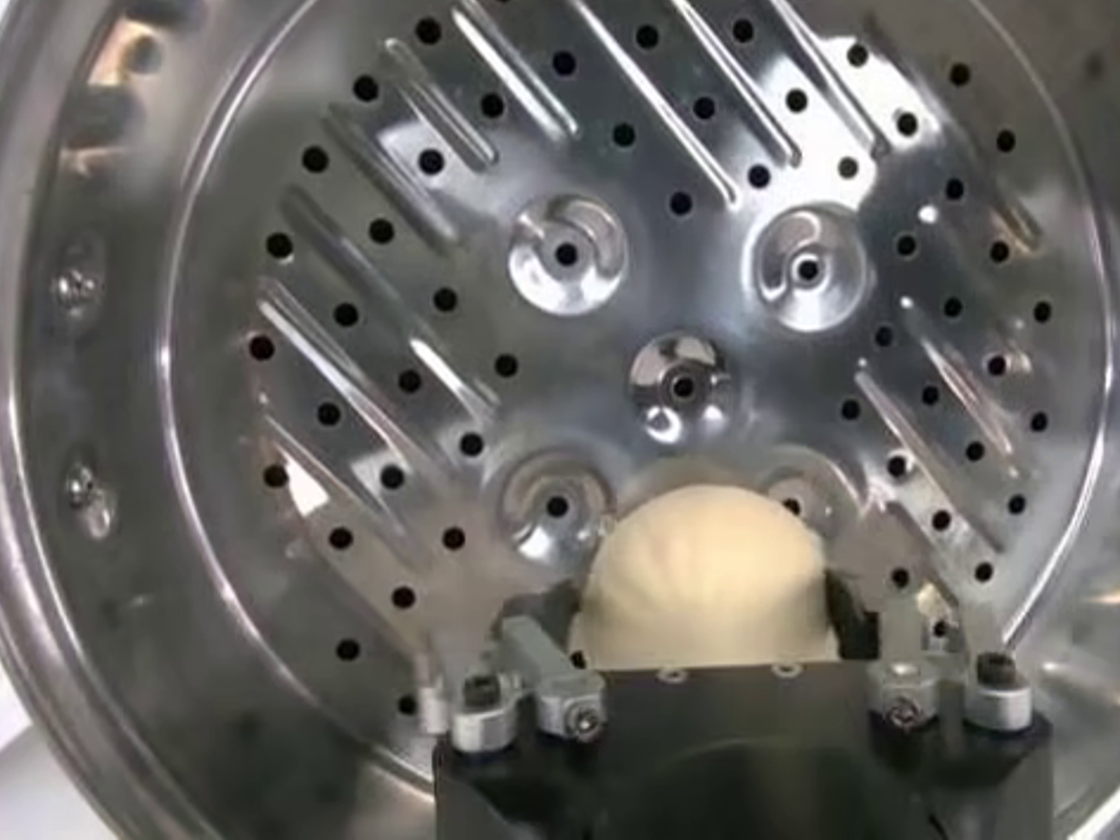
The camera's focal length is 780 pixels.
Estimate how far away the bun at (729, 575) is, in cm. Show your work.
Real span ≈ 7.0 cm
Endpoints: (586, 582), (823, 571)
Span in pixels = √((823 - 586)² + (582 - 571)²) = 237 px
Distance = focal length · real span / span in pixels = 780 · 7.0 / 237 = 23.0 cm
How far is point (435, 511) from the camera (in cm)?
22.9
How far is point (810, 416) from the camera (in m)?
0.238
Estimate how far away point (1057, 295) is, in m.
0.243
